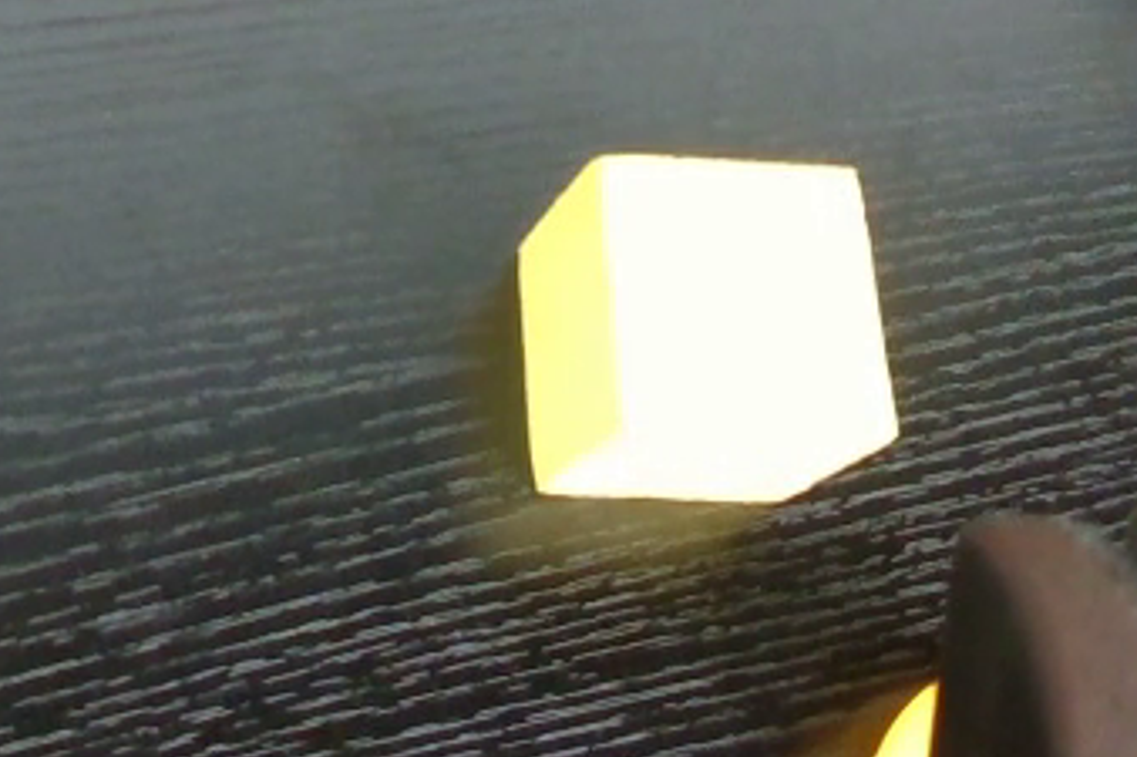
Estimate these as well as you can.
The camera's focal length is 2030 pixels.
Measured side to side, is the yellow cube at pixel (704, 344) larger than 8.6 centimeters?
No.
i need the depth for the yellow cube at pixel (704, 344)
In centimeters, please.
26 centimeters.
